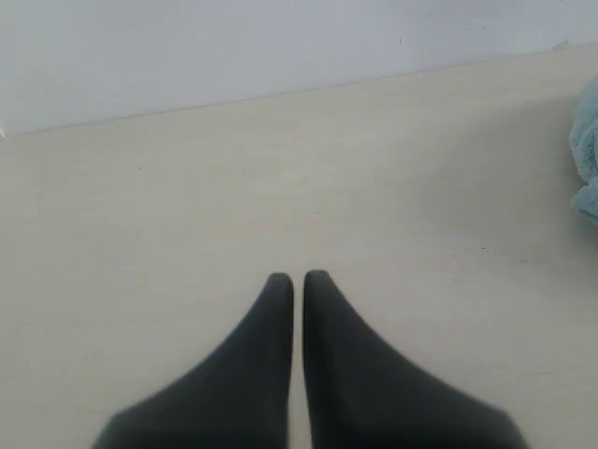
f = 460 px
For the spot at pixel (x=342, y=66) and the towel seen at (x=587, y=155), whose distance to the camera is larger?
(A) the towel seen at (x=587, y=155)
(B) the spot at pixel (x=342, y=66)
(B)
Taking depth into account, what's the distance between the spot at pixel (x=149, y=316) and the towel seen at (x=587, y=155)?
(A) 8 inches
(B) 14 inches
(B)
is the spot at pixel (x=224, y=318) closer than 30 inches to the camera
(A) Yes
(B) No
(A)
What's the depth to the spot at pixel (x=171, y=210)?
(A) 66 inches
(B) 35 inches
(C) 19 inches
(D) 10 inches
(C)
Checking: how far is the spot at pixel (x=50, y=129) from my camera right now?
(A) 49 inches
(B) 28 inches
(B)
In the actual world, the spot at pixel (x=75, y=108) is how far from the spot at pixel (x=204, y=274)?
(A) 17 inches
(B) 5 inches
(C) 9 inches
(A)
